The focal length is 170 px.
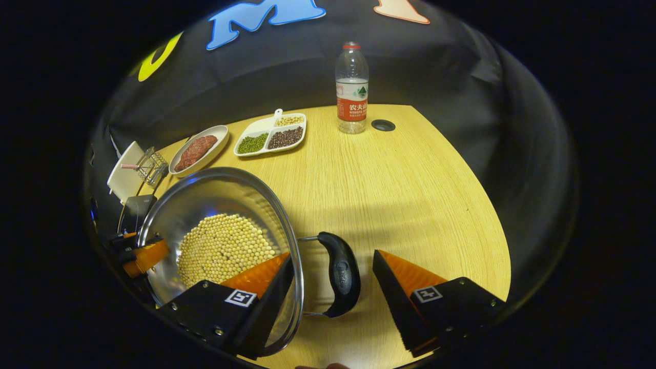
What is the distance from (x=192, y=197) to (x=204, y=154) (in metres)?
0.226

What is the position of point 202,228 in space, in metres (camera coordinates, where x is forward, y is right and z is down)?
(0.198, -0.203, 0.073)

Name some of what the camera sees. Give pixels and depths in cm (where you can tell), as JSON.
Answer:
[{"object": "water bottle", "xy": [351, 87]}, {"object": "pot", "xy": [205, 195], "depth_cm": 19.7}]

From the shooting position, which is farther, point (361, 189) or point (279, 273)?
point (361, 189)

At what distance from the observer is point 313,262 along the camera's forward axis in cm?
16.6

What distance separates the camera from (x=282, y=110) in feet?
1.301

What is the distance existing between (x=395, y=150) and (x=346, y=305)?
0.893 feet

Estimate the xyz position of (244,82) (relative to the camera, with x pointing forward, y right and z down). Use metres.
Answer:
(0.326, -0.240, -0.341)

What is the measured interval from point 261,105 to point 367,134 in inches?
13.25

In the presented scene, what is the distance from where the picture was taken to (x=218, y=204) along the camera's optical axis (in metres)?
0.208

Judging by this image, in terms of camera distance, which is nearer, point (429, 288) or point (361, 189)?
point (429, 288)

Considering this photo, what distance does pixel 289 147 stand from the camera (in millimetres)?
285

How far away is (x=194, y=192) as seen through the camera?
7.45 inches

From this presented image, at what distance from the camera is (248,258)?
169mm

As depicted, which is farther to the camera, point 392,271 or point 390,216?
point 390,216

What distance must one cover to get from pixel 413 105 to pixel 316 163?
0.396 meters

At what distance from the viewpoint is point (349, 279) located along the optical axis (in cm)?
10.6

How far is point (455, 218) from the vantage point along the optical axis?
0.561ft
